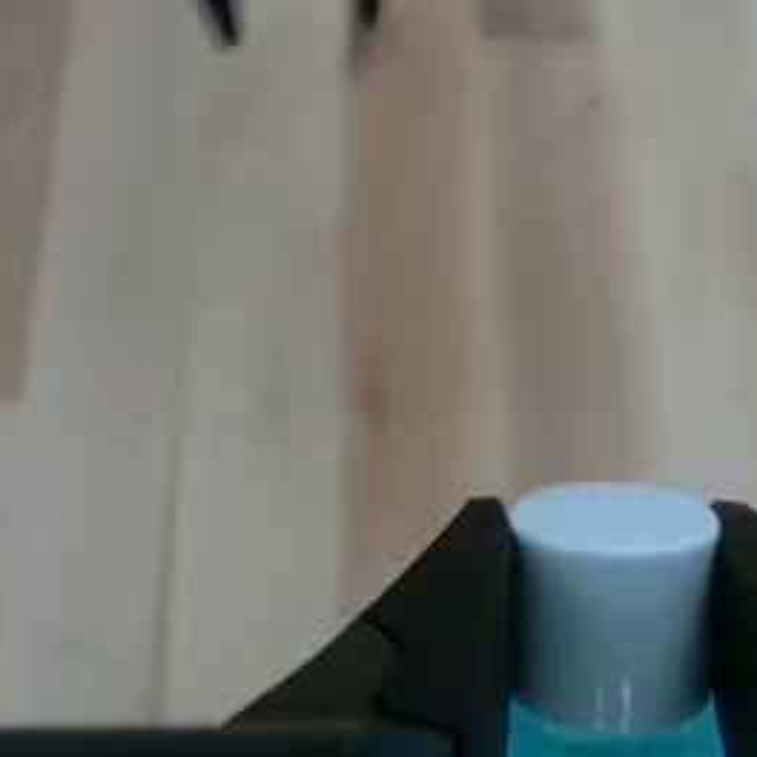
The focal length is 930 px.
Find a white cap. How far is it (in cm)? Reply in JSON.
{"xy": [617, 537], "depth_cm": 9.2}
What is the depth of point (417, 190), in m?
0.278
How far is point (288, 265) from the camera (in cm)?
26.7
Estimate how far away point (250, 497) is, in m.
0.244
